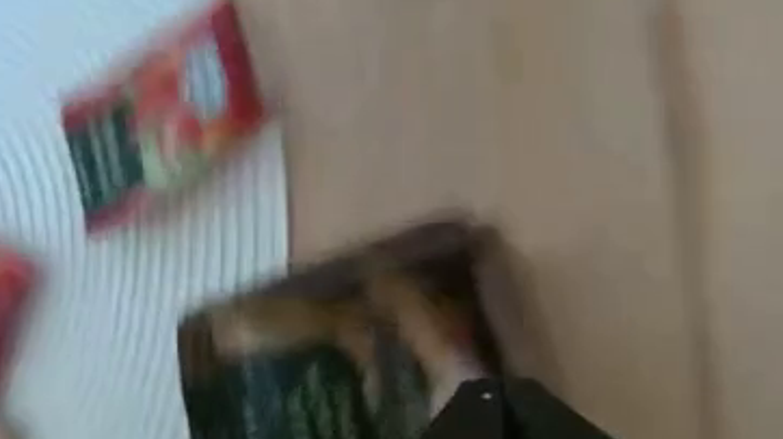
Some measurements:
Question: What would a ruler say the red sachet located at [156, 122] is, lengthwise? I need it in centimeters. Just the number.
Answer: 7.2

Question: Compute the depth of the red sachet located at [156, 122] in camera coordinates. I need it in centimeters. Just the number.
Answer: 22.7

